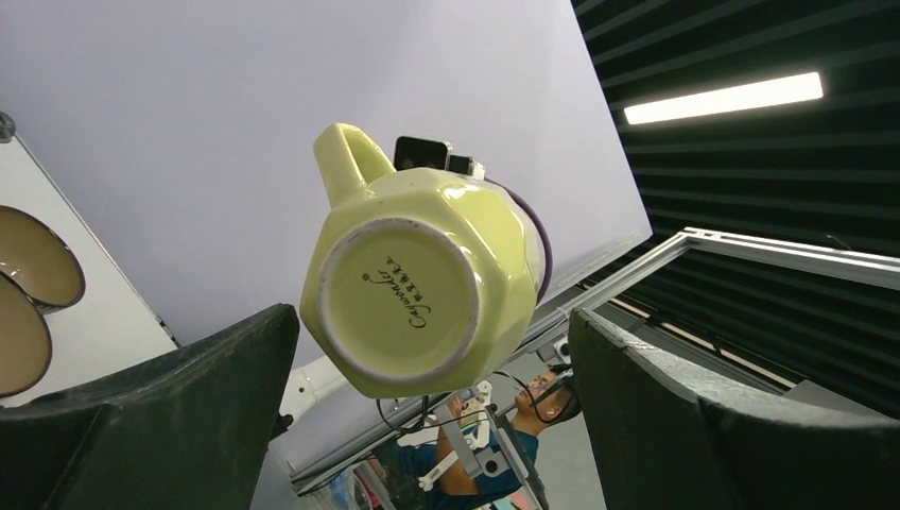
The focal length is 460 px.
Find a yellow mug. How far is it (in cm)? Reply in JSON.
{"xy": [429, 271], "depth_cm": 12.2}
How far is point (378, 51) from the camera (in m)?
0.809
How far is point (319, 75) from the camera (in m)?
0.774
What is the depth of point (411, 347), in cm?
12.6
